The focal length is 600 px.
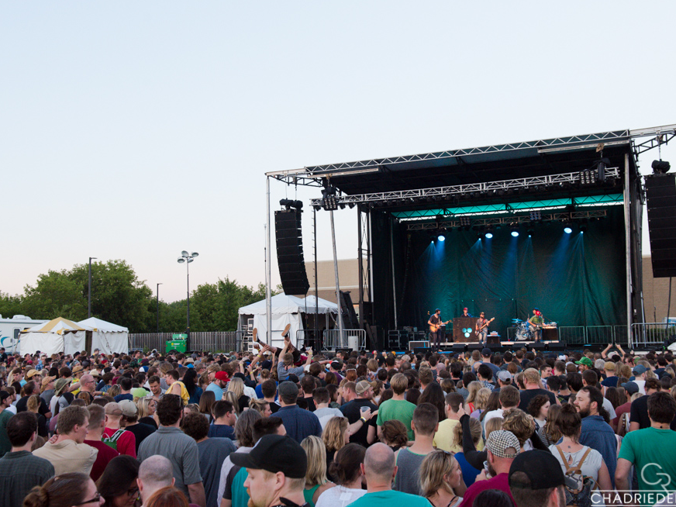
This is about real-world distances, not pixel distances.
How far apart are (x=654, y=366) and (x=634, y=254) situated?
34.9ft

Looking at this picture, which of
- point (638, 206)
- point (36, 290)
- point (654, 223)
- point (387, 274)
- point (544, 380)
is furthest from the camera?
point (36, 290)

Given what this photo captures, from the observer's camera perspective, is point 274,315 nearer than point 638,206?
No

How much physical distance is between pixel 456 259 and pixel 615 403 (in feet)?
67.5

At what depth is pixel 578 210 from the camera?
23845 millimetres

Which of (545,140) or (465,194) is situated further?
(465,194)

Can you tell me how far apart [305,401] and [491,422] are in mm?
2470

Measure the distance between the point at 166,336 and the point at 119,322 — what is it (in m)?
15.6

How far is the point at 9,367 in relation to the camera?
486 inches

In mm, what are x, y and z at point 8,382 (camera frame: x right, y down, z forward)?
(-4916, 1924, 8898)

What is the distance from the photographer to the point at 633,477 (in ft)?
12.1

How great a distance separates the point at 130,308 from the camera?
167ft

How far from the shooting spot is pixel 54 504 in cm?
231

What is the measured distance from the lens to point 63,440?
3770 mm

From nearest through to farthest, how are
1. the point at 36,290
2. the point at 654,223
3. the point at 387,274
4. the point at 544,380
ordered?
the point at 544,380, the point at 654,223, the point at 387,274, the point at 36,290

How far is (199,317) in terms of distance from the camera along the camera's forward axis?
53943 millimetres

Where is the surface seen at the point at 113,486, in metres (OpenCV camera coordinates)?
(-1.01, 1.05, 2.68)

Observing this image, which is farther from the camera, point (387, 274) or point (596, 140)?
point (387, 274)

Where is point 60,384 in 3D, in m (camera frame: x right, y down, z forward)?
(-3.08, 1.46, 6.62)

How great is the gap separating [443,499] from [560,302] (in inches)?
903

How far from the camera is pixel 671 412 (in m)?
3.66

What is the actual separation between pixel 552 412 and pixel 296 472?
199cm

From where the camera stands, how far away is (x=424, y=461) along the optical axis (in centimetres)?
307
